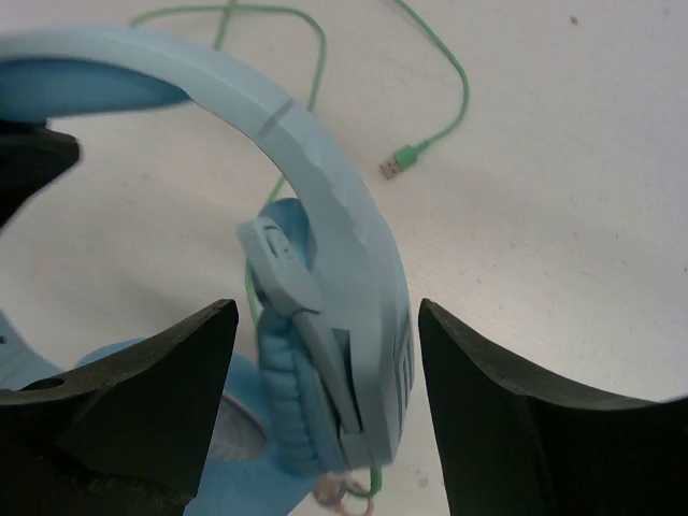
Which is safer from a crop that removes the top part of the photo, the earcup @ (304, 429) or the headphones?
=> the earcup
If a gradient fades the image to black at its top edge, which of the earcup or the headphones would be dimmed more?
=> the headphones
